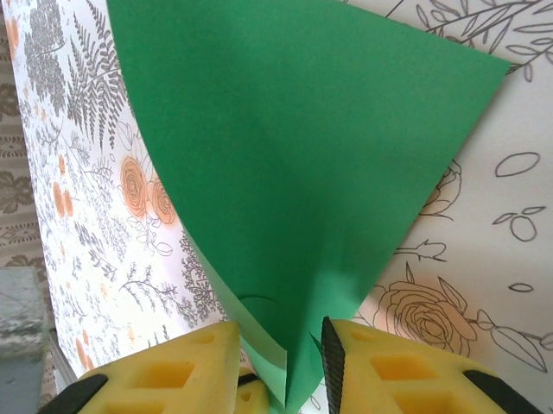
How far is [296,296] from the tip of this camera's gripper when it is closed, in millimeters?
30

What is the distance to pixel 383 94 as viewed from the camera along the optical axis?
0.281ft

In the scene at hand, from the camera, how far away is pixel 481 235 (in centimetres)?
7.8

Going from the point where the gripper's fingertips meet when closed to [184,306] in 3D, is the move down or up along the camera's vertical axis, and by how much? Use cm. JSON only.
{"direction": "down", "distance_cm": 2.2}

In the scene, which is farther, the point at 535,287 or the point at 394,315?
the point at 394,315

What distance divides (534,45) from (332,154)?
5.1 cm

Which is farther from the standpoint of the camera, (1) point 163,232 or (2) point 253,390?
(1) point 163,232

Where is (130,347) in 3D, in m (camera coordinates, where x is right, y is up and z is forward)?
(-0.125, -0.118, 0.281)

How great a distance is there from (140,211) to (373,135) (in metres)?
0.17

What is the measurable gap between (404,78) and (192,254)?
0.14 metres

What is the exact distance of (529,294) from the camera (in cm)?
7.4

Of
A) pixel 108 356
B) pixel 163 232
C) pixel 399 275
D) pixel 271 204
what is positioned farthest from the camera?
pixel 108 356

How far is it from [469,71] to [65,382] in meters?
0.71

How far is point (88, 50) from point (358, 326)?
25.8cm

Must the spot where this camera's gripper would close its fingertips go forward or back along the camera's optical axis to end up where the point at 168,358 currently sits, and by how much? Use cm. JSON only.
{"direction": "back", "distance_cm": 2.4}

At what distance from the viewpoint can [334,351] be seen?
7.8cm

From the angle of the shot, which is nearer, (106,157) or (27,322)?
(27,322)

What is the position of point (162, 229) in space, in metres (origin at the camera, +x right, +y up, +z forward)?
(-0.068, -0.014, 0.198)

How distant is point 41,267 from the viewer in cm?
58.9

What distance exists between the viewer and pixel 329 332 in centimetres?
8.3

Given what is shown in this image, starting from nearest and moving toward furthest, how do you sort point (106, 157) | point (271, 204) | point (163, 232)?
point (271, 204), point (163, 232), point (106, 157)

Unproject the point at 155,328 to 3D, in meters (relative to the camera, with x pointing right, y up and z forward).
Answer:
(-0.085, -0.084, 0.231)

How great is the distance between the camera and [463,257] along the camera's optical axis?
8.2cm

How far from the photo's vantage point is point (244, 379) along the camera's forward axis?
0.476ft

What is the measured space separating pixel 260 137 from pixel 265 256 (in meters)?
0.04

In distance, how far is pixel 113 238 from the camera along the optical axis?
0.26 metres

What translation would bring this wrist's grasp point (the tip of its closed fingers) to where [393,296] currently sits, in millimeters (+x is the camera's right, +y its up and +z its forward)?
(32, 10, 4)
